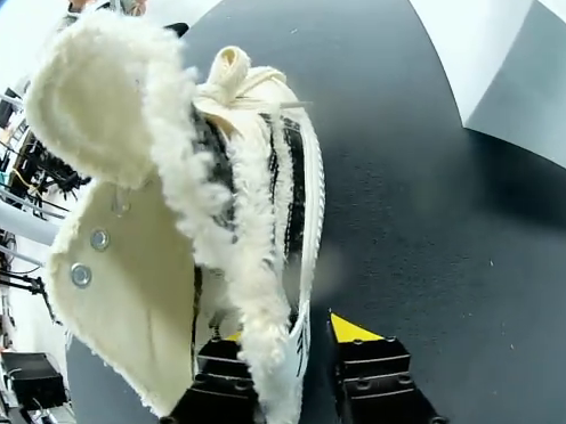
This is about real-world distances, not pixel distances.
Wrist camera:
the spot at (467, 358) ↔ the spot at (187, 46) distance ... 47.0 cm
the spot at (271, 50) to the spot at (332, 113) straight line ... 12.6 cm
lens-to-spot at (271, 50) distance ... 22.7 cm
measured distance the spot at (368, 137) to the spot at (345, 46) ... 13.4 cm
